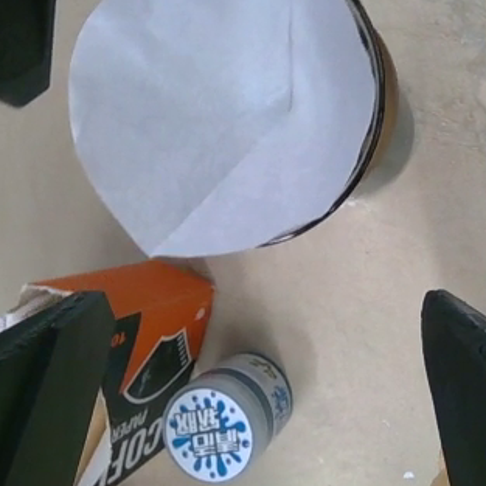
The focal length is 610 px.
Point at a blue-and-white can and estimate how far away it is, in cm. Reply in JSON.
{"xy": [225, 416], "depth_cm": 36.7}
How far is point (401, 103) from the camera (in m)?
0.397
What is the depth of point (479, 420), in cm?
10.4
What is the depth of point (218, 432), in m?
0.369
